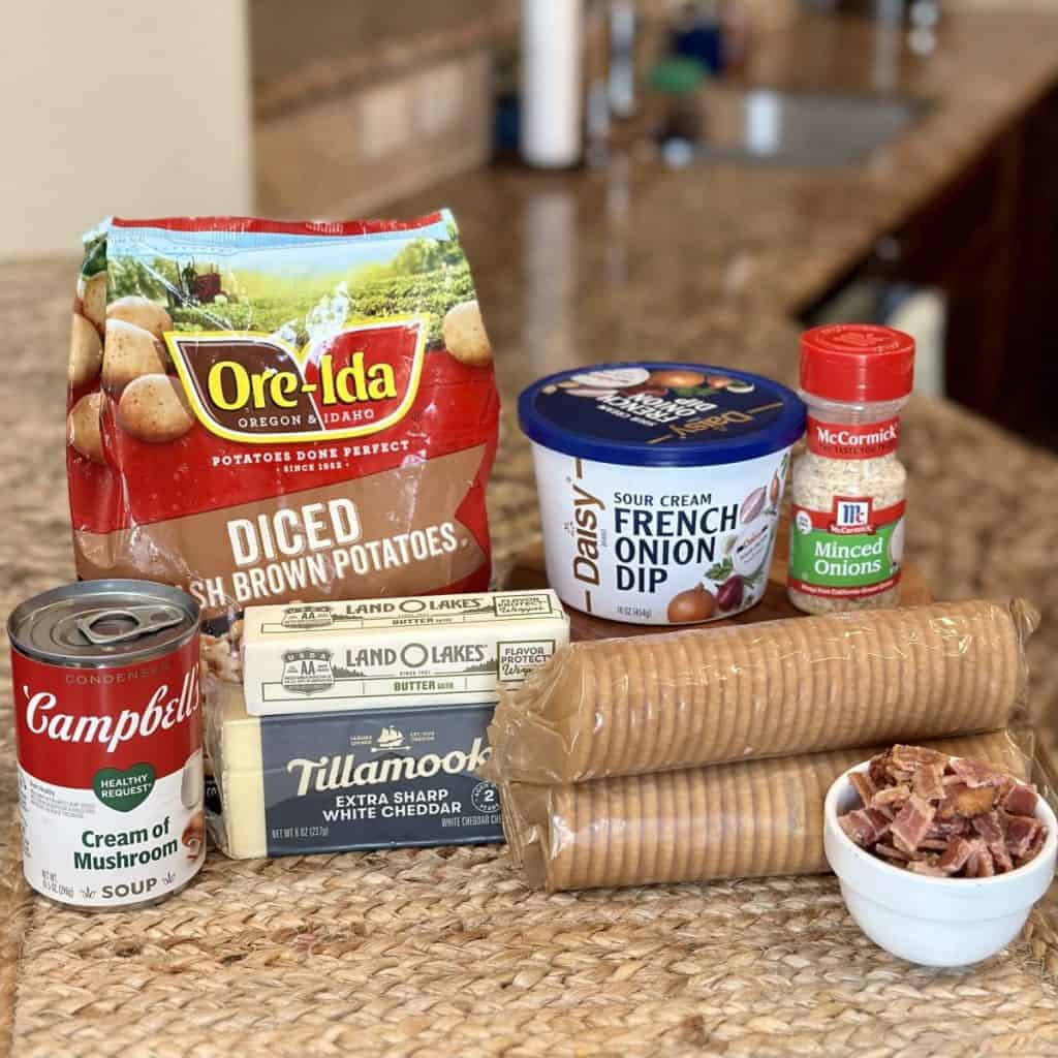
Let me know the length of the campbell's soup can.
close to 11 cm
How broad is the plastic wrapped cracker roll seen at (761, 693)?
roughly 5 cm
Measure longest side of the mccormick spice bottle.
Probably 11 cm.
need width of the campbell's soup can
I'd estimate 6 cm.
